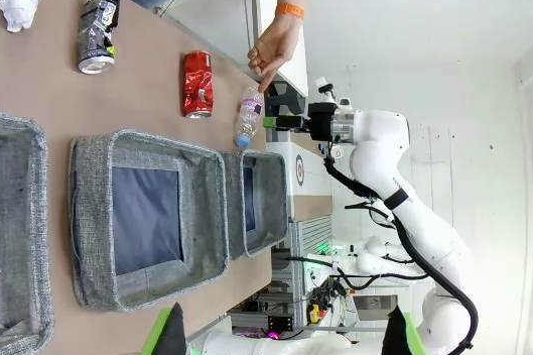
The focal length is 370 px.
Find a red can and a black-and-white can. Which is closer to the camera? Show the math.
Red can: at (197, 74), depth ≈ 64.5 cm
Black-and-white can: at (99, 18), depth ≈ 39.2 cm
Compare the depths: 39.2 < 64.5
Answer: black-and-white can
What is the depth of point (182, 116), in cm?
66.4
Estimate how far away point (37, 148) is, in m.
0.293
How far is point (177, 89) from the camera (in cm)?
64.3
